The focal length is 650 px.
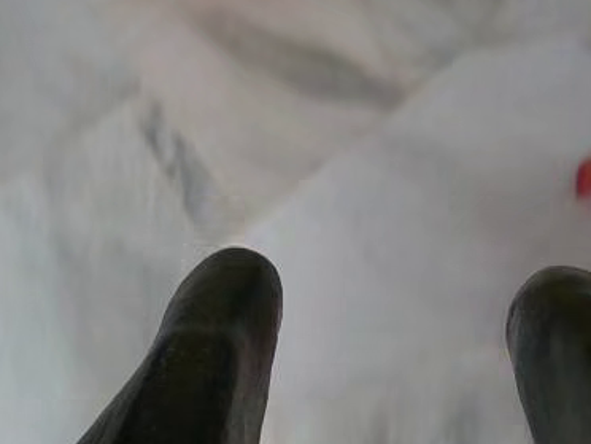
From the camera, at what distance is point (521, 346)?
10.2cm

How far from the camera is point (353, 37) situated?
77.5 cm

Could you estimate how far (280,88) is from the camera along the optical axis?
74.9 centimetres

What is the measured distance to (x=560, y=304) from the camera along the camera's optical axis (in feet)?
0.287

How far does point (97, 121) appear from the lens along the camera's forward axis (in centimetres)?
75.4

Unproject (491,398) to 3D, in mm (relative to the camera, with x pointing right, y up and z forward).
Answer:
(195, -176, 616)

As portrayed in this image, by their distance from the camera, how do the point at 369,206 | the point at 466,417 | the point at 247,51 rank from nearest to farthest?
1. the point at 466,417
2. the point at 369,206
3. the point at 247,51

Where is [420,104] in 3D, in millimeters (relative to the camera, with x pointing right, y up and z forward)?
(141, 131, 729)

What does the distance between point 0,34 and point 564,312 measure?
89.2 cm

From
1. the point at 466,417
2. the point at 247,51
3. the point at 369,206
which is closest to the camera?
the point at 466,417

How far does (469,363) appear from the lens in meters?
0.628

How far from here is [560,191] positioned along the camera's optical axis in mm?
684

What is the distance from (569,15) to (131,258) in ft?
1.951

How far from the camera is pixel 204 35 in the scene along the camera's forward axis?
79.1 centimetres

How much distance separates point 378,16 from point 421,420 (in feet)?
1.552

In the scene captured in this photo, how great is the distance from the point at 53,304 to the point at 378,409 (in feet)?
1.153

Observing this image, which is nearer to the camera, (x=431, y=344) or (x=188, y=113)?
(x=431, y=344)

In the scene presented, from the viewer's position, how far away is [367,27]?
780mm

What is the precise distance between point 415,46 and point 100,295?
449 millimetres

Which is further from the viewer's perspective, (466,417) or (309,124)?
(309,124)

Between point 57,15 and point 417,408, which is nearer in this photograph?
point 417,408

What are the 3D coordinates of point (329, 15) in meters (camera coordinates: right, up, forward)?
(0.042, 0.246, 0.792)

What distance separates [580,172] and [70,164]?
560 millimetres
